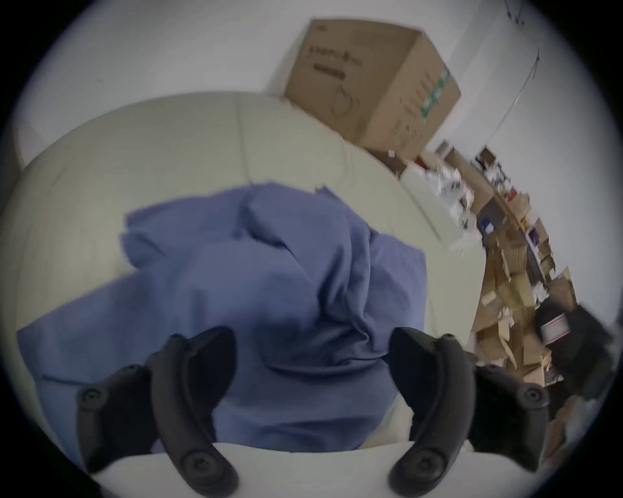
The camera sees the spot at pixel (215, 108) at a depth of 17 inches.
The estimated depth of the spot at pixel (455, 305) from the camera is 12 inches.
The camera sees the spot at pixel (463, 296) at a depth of 13 inches.
